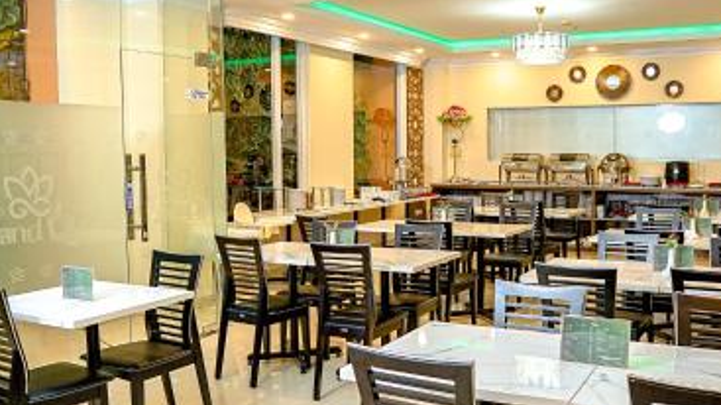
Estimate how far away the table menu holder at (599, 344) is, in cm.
263.1
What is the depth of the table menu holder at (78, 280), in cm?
378.7
